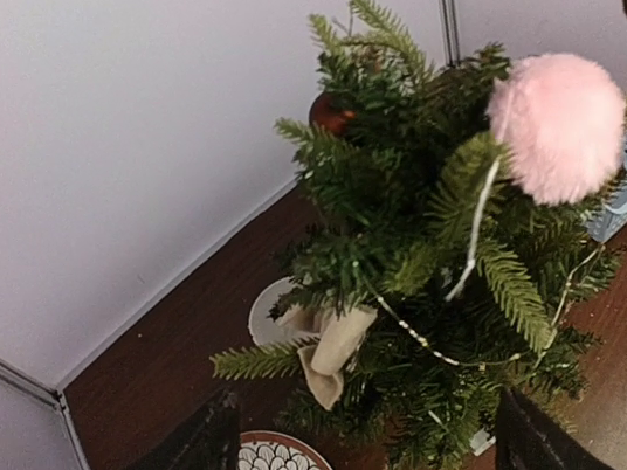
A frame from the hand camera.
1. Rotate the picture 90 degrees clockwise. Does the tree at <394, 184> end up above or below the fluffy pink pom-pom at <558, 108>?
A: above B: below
A
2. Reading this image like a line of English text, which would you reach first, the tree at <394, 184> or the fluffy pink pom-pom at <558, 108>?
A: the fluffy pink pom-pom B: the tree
B
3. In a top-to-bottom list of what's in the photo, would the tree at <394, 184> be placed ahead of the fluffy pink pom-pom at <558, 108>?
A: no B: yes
A
